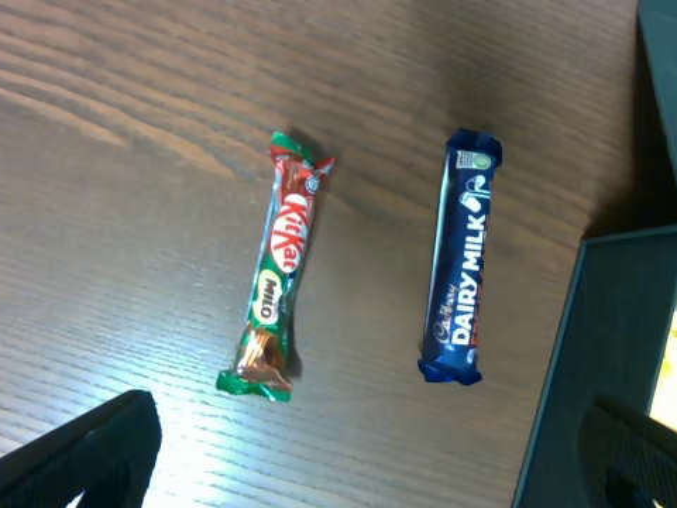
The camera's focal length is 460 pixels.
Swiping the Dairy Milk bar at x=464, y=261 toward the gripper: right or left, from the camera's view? left
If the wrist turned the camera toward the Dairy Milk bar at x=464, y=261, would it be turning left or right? right
